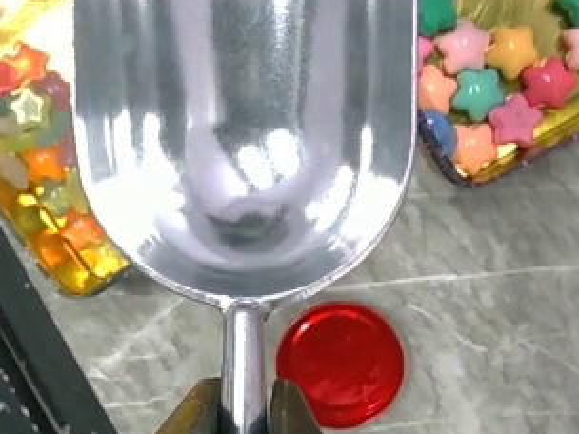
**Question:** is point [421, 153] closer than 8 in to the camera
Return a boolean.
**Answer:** False

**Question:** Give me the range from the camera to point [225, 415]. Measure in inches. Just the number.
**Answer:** 4.6

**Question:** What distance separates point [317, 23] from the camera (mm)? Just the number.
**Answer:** 133

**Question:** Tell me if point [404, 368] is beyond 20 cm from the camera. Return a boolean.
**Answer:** True

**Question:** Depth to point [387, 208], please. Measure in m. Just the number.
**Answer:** 0.134

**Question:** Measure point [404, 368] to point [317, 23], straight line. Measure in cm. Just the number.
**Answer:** 27.4

